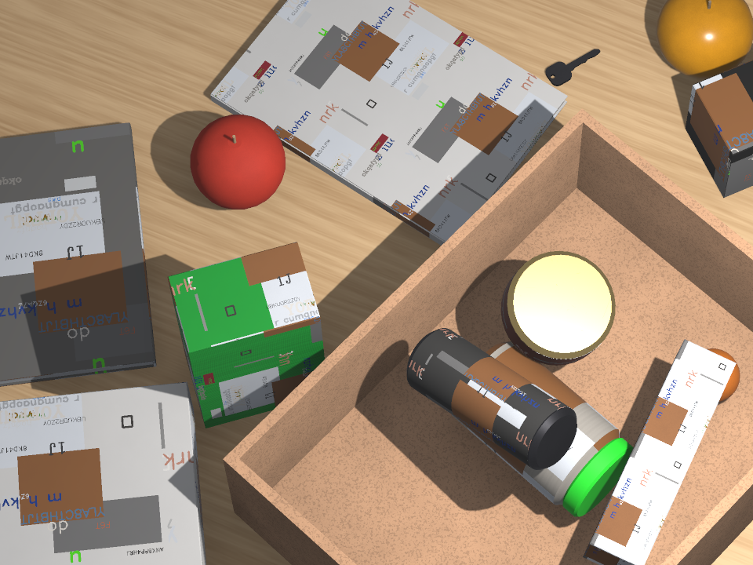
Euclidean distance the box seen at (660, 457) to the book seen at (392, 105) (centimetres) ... 41
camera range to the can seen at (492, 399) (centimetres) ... 206
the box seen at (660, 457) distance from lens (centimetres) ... 208
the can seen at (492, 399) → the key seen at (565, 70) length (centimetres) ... 38
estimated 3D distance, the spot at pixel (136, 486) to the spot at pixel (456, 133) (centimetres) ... 41
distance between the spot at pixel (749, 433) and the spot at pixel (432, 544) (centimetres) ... 27
